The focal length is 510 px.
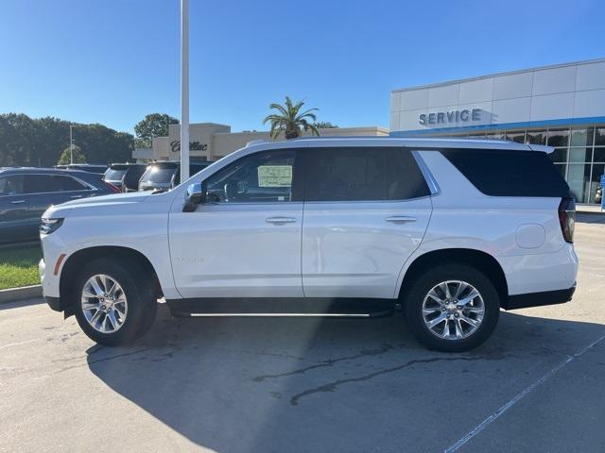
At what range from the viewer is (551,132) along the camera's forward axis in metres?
25.5

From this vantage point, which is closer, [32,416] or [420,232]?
[32,416]

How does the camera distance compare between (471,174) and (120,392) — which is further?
(471,174)

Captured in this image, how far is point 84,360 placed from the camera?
4.59 metres

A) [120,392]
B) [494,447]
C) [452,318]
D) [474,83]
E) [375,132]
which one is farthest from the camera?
[375,132]

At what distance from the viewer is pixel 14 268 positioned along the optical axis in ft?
25.7

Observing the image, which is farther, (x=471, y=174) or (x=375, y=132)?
(x=375, y=132)

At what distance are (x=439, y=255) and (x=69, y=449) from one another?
3316mm

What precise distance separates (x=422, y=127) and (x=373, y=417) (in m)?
26.7

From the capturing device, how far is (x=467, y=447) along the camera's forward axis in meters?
3.12

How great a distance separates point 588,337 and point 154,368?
4359 mm

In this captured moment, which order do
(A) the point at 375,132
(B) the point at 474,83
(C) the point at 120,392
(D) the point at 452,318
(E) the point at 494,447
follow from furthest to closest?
(A) the point at 375,132
(B) the point at 474,83
(D) the point at 452,318
(C) the point at 120,392
(E) the point at 494,447

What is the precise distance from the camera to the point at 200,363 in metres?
4.49

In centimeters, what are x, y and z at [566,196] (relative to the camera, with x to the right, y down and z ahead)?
(244, -27, 466)

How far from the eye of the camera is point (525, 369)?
14.4 ft

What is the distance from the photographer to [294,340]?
511 centimetres

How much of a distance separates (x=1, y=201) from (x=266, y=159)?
6562mm

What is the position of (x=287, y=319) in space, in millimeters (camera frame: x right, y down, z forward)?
(-169, 1072, 5824)

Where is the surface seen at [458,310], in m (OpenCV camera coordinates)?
(1.44, 0.78, 4.67)

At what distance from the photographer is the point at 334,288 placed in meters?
4.64

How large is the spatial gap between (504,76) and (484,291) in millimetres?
23681

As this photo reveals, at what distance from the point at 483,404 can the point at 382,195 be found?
1.96m

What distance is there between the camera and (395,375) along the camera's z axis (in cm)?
425
